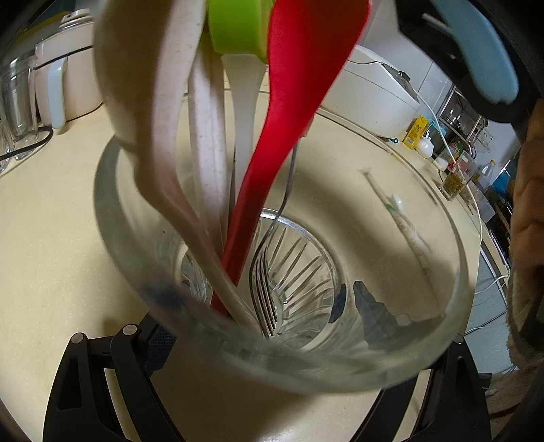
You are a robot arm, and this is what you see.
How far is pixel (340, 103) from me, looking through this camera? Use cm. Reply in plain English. That's 39.4 centimetres.
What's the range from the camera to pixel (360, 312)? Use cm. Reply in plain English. Depth: 13.7 centimetres.
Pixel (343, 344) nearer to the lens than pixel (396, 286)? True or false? True
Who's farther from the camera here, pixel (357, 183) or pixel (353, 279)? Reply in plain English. Pixel (357, 183) is further away.
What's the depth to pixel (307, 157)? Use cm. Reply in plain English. 26.5 centimetres from the camera.
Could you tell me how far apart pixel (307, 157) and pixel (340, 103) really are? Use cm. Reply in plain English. About 26.1 centimetres.
